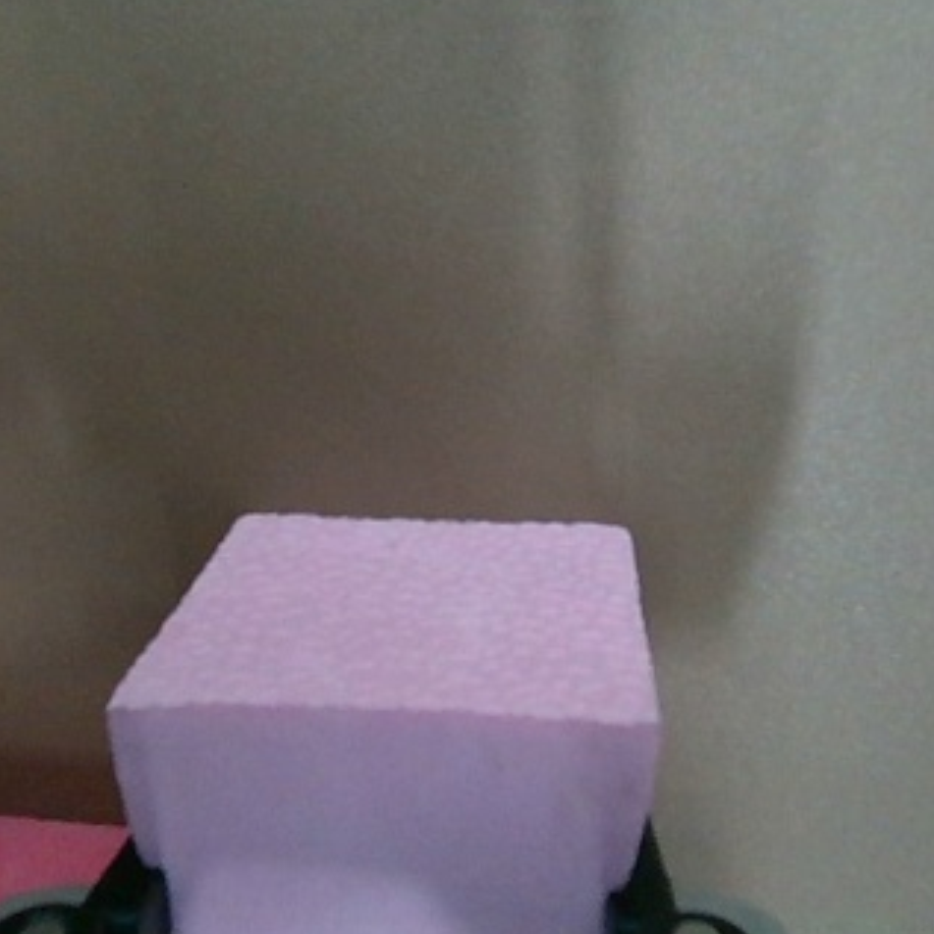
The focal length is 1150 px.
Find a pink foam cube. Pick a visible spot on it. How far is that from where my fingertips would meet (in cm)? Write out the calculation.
Where the fingertips would meet: pixel (403, 874), depth: about 16.4 cm
Pink foam cube: pixel (384, 732), depth: about 11.6 cm
Ahead = object depth - fingertip depth = 11.6 - 16.4 = -4.8 cm
Right of the fingertips: about 0.1 cm
Down from the fingertips: about -3.3 cm
Distance = sqrt(ahead^2 + right^2 + down^2) = sqrt((-4.8)^2 + 0.1^2 + (-3.3)^2) = 5.8 cm
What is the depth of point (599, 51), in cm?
15.3
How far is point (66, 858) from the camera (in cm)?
18.5
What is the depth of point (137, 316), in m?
0.167
